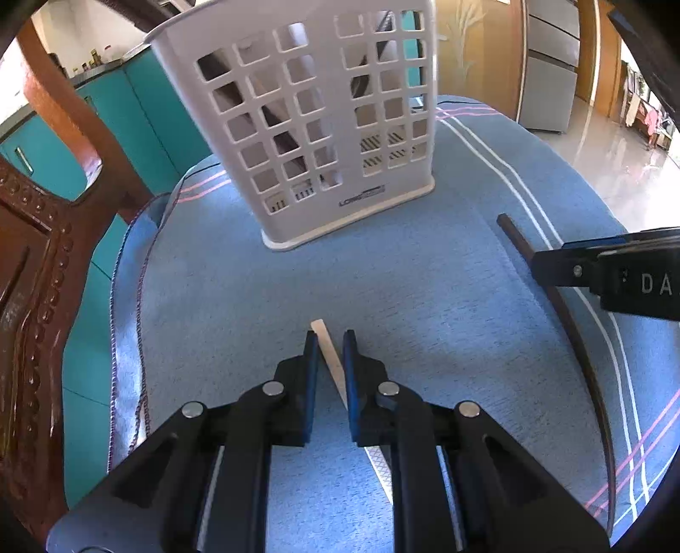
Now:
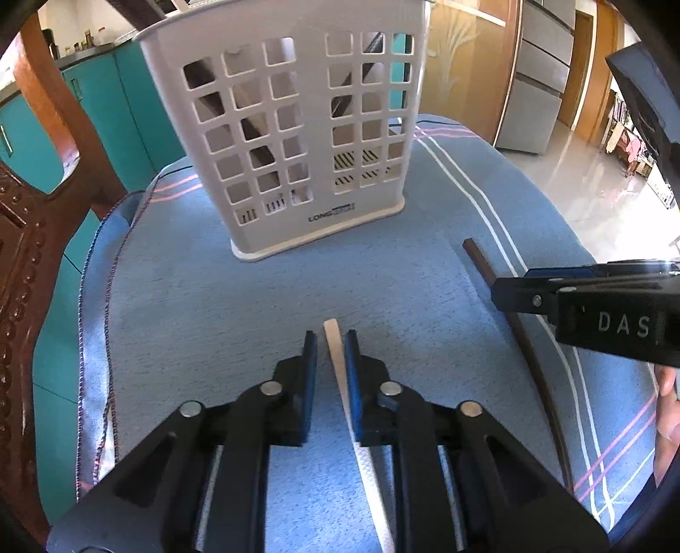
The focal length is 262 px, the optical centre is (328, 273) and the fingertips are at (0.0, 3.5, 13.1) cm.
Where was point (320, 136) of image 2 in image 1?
[343, 118]
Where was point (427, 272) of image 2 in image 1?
[465, 249]
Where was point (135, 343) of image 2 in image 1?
[169, 338]
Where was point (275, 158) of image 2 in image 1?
[299, 143]
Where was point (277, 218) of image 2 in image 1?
[307, 204]
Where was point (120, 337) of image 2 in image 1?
[154, 334]
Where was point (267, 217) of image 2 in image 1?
[297, 204]
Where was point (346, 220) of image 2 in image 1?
[377, 203]
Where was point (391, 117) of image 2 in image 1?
[411, 95]
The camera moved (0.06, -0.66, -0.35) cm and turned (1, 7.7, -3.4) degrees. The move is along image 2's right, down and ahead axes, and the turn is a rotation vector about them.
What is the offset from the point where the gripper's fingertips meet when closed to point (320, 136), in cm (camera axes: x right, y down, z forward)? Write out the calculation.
In image 1: (343, 118)
Lens distortion: too large to triangulate
Depth by eye ≈ 12.0 cm
Right of the camera ≈ -0.4 cm
Down from the camera ≈ -7.0 cm
From the fingertips = (right, down, depth) - fingertips = (-0.4, -7.0, 12.0) - (0.0, 3.5, 13.1) = (-0.4, -10.5, -1.1) cm
Between the fingers? no
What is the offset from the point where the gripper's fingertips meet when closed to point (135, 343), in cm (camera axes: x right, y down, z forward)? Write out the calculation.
In image 1: (169, 338)
Lens distortion: too large to triangulate
Depth by eye ≈ 12.4 cm
Right of the camera ≈ -11.8 cm
Down from the camera ≈ 4.2 cm
From the fingertips = (right, down, depth) - fingertips = (-11.8, 4.2, 12.4) - (0.0, 3.5, 13.1) = (-11.8, 0.7, -0.7) cm
Between the fingers? no
